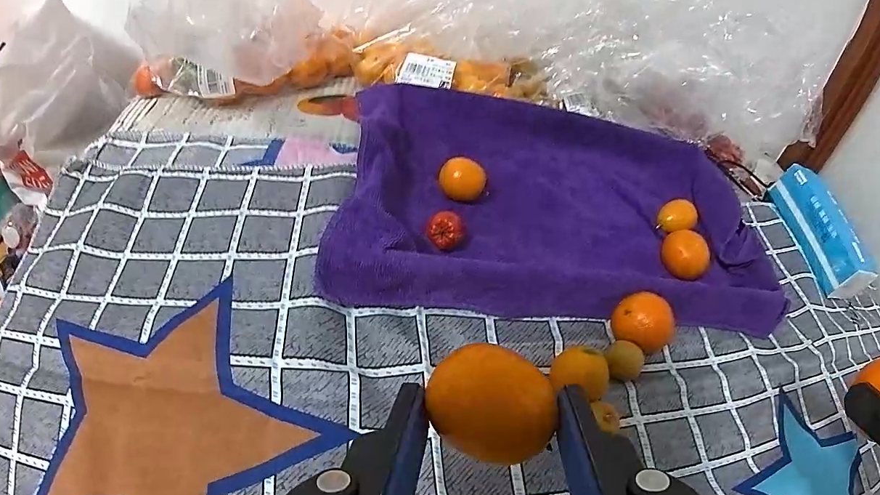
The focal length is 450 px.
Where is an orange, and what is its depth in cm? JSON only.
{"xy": [488, 400], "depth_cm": 10.9}
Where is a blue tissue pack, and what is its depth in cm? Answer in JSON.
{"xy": [843, 265], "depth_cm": 37.1}
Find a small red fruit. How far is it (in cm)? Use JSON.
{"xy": [447, 229], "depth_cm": 28.4}
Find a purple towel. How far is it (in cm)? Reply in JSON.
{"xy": [564, 239], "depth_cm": 33.5}
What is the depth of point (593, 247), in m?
0.339
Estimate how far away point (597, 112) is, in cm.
41.8
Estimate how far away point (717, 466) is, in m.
0.245
